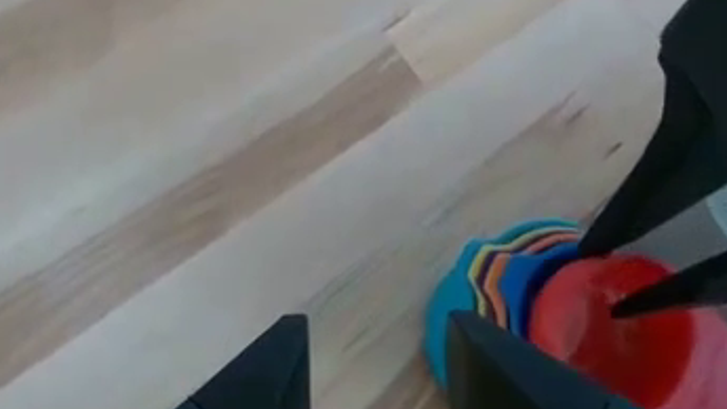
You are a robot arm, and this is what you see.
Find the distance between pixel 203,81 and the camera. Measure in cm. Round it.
Approximately 30 centimetres.
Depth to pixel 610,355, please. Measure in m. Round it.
Close to 0.25 metres.
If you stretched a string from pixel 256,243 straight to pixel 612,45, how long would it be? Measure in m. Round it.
~0.24 metres
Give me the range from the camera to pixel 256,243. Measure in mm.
Depth: 292 millimetres.
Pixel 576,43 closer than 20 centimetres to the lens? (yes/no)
No
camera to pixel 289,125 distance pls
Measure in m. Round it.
Approximately 0.31 metres.
